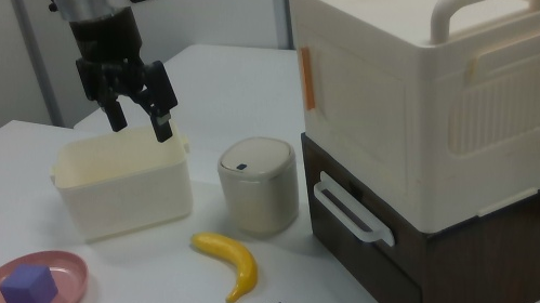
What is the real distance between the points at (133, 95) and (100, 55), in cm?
6.2
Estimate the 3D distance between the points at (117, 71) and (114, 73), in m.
0.008
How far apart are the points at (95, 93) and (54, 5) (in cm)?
13.9
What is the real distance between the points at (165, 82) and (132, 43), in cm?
5.9
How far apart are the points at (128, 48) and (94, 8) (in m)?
0.062
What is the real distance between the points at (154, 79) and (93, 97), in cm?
13.7
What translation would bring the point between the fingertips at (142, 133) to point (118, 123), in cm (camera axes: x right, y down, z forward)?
-3.6, -1.5, 2.1
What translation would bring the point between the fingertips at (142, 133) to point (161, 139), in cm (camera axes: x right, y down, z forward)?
3.2, 1.0, -3.8
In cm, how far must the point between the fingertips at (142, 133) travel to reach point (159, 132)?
5.2
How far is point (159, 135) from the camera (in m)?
0.827
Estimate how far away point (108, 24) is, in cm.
75.6
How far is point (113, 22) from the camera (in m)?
0.757
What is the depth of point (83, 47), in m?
0.773
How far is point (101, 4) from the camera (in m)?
0.737
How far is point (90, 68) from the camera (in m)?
0.852
